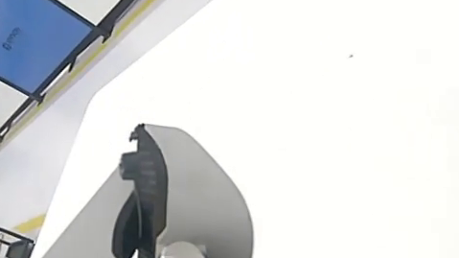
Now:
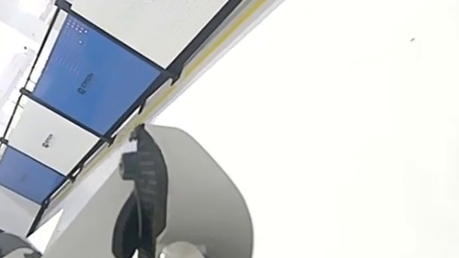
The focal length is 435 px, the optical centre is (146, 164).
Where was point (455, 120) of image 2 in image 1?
[394, 145]
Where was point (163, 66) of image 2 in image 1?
[94, 23]
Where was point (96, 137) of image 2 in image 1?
[24, 95]
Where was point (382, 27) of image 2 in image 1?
[329, 40]
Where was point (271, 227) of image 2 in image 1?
hidden
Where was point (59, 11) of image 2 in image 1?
out of view
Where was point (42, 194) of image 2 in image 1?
out of view
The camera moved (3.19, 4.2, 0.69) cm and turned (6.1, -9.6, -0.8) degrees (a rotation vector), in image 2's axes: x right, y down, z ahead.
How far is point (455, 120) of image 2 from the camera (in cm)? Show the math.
In image 1: (394, 145)
Lens distortion: small
Corrected for the turn = (394, 145) rotated by (-6.1, 9.6, 0.8) degrees = (502, 196)
Parallax in y = 196 - 120 = 76 px
Pixels from centre = 196 - 164 = 32 px
Depth = (focal length * move down - pixels from centre * move ahead) / parallax = (435 * 4.2 - 32 * 0.69) / 76 = (1827 - 22.08) / 76 = 1804.92 / 76 = 23.7 cm
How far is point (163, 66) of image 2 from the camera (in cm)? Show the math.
In image 1: (94, 23)
Lens distortion: small
Corrected for the turn = (94, 23) rotated by (-6.1, 9.6, 0.8) degrees = (169, 73)
Parallax in y = 73 - 66 = 7 px, too small to triangulate
Depth: about 344.9 cm
